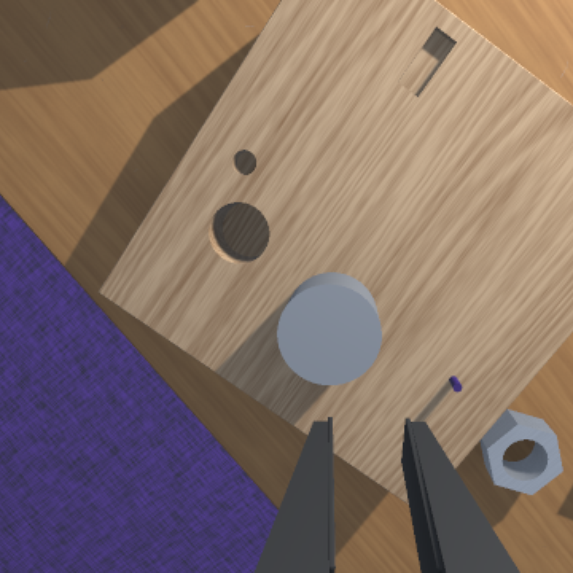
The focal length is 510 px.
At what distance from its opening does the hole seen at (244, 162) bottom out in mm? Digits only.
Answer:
10
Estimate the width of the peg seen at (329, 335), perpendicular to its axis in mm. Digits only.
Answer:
44
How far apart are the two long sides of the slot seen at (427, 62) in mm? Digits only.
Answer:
11
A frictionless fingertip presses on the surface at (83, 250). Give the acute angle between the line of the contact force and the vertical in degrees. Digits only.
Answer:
0
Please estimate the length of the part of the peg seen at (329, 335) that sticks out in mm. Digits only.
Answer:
32
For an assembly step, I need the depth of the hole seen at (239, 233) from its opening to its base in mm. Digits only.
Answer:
27
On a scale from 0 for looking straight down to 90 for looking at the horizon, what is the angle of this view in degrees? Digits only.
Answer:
13
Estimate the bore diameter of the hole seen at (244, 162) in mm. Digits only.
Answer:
11
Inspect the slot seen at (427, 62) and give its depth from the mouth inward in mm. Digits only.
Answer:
4
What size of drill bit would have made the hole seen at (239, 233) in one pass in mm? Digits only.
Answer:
29
